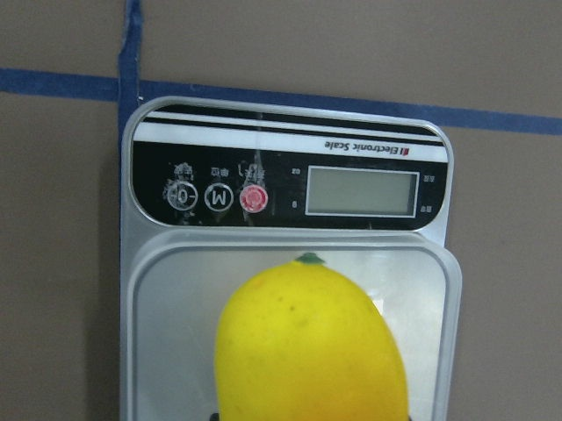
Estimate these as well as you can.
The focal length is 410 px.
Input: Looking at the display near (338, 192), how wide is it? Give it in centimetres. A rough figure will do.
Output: About 2 cm across.
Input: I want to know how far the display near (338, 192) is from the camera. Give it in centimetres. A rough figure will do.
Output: Looks like 18 cm.
